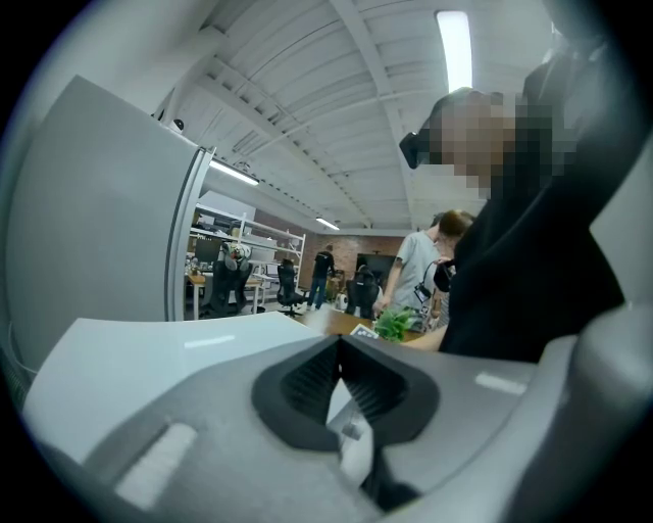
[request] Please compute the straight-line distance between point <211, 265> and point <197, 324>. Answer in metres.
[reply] approx 2.333 m
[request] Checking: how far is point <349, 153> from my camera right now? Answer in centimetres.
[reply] It's about 203.1 cm away.
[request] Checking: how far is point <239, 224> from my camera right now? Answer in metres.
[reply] About 2.943 m.
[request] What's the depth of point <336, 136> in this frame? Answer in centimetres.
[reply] 171.4 cm from the camera.
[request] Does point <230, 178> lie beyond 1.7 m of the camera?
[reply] Yes
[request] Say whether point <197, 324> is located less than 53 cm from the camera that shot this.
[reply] Yes
